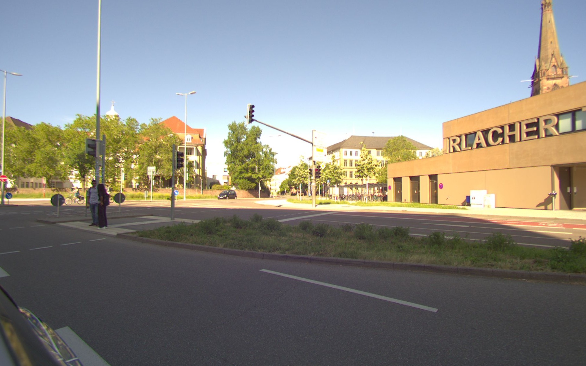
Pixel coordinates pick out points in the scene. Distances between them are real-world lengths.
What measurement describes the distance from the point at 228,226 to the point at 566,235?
10.7 meters

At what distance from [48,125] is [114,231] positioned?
7411 centimetres

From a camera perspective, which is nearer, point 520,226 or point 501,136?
point 520,226

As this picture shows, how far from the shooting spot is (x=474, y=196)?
24345 mm

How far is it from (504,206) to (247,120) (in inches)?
771

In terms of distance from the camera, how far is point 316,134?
24.8m

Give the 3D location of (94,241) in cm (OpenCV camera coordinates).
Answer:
(-558, 165, 878)

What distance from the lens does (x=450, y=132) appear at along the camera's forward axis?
1085 inches

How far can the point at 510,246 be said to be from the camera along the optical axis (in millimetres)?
6761

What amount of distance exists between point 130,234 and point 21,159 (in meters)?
77.5

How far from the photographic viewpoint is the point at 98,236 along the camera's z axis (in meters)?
9.45

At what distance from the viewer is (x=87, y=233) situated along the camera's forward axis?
1031cm

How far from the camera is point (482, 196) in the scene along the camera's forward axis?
2369cm

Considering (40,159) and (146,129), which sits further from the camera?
(146,129)

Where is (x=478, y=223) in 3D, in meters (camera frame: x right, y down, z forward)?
(7.78, 1.65, 12.44)

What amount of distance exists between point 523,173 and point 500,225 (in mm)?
12403

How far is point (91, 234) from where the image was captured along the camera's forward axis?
33.3 ft

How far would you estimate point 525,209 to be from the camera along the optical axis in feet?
67.1

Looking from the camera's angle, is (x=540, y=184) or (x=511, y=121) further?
(x=511, y=121)

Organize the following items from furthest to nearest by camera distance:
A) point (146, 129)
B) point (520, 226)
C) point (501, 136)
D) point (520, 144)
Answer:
1. point (146, 129)
2. point (501, 136)
3. point (520, 144)
4. point (520, 226)

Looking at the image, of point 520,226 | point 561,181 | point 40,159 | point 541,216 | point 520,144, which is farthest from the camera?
point 40,159

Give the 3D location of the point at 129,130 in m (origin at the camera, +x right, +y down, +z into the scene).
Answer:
(-37.88, -11.98, 72.40)

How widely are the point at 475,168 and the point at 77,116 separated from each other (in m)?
78.2
